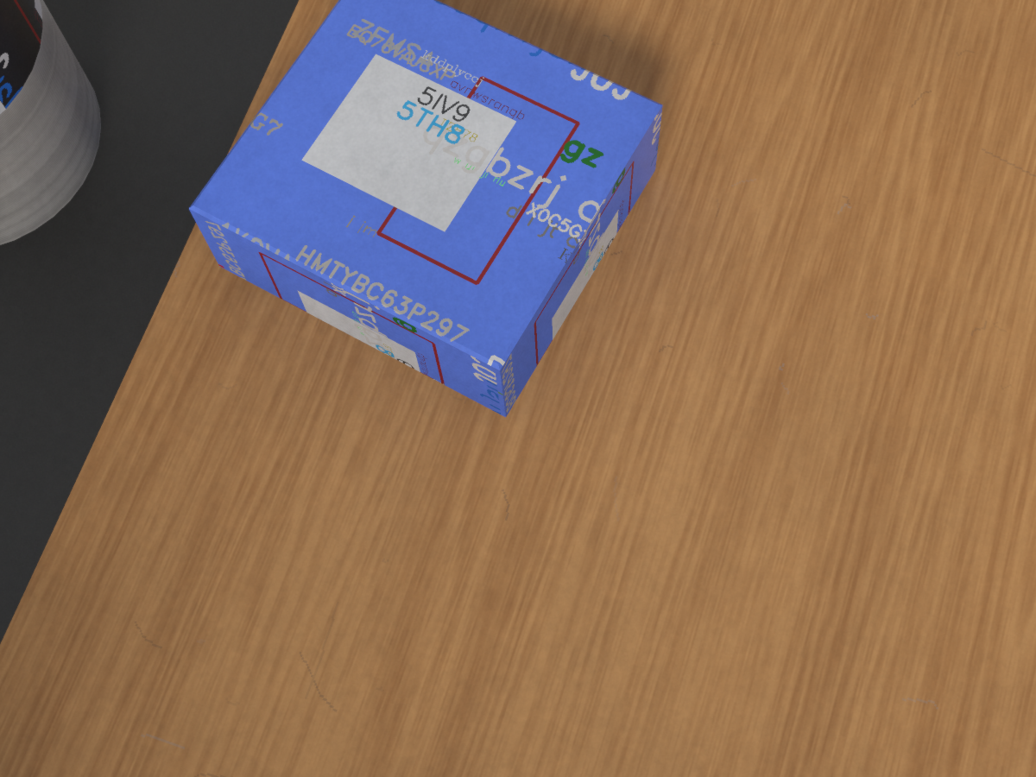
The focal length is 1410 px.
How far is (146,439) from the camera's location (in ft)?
1.005

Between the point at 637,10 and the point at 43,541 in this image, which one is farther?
the point at 637,10

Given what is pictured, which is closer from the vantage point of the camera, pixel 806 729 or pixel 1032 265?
pixel 806 729

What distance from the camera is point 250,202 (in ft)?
0.960

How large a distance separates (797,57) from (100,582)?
198 millimetres

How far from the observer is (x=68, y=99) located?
1.032 ft

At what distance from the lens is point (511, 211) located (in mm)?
290

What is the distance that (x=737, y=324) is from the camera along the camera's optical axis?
0.311m

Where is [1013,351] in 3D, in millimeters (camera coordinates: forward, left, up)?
(306, -108, 8)

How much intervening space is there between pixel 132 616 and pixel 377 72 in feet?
0.413

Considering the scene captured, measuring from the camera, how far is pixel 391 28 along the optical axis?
30.7 centimetres

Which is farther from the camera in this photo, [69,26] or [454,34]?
[69,26]

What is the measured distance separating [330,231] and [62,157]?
2.87 inches

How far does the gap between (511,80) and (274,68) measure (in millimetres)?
69

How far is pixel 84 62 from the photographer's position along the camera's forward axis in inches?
13.49

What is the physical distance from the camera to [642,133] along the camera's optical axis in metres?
0.296

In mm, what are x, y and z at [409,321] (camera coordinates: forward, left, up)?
(283, 22, 13)
